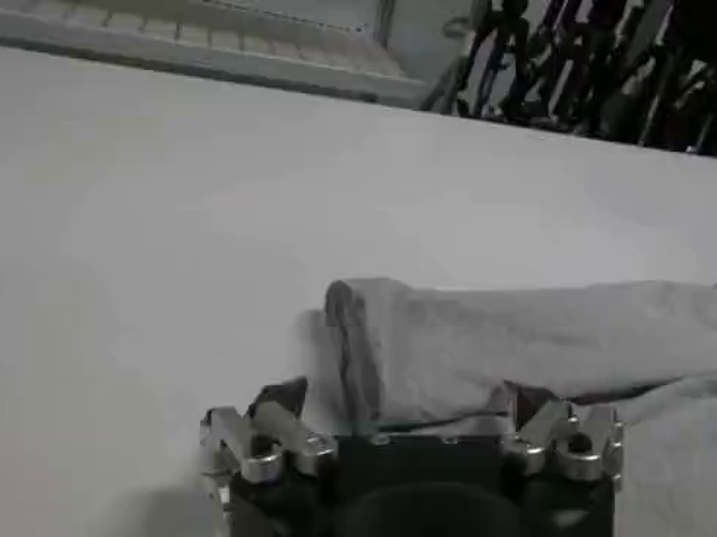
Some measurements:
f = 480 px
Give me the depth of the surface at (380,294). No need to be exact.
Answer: 0.26 m
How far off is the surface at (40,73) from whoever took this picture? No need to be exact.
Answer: 0.46 m
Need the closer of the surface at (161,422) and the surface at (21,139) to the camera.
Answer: The surface at (161,422)
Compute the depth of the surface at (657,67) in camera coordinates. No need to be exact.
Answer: 1.32 m
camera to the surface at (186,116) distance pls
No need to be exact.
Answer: 0.46 m
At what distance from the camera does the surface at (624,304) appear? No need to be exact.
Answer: 0.32 m
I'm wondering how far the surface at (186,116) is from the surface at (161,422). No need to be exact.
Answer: 0.34 m
